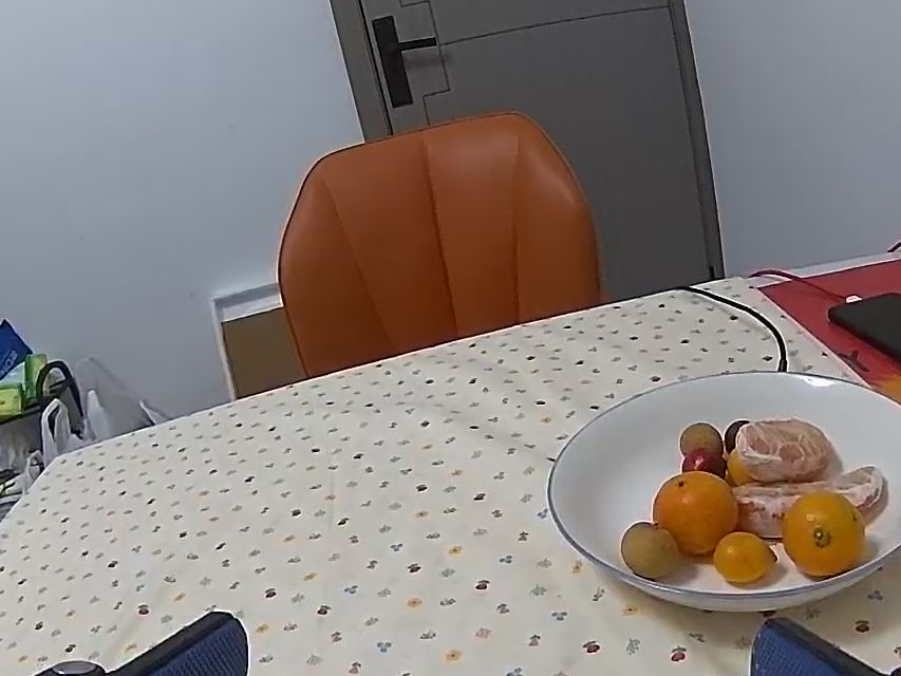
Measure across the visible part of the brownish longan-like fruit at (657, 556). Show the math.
Real size ≈ 3.1 cm
Opposite edges: (622, 538), (679, 567)
Size in pixels = √((679 - 622)² + (567 - 538)²) = 64 px
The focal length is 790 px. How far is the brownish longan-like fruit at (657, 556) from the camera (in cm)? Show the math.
Depth = focal length · real size / size in pixels = 790 · 3.1 / 64 = 38.3 cm
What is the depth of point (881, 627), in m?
0.320
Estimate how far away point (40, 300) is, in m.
1.975
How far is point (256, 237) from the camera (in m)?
2.009
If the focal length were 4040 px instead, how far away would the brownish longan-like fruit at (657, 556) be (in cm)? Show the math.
Depth = focal length · real size / size in pixels = 4040 · 3.1 / 64 = 195.7 cm
